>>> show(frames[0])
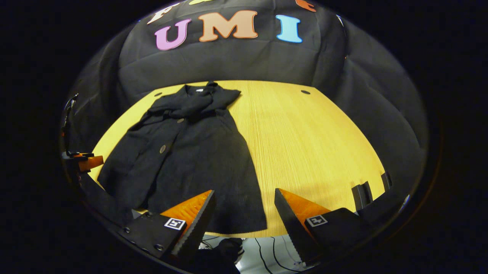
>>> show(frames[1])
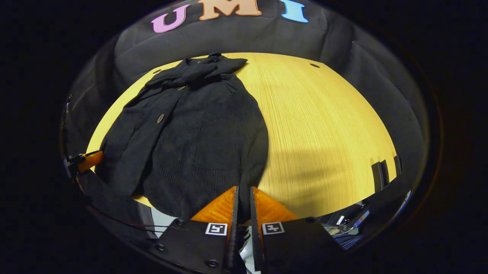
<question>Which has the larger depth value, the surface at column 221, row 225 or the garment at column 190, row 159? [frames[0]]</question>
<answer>The garment at column 190, row 159.</answer>
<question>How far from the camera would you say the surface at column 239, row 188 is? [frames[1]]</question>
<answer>It's about 13.1 centimetres away.</answer>
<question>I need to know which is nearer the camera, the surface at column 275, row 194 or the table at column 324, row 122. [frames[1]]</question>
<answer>Should be the surface at column 275, row 194.</answer>
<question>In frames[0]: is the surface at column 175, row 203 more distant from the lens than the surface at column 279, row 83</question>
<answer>no</answer>
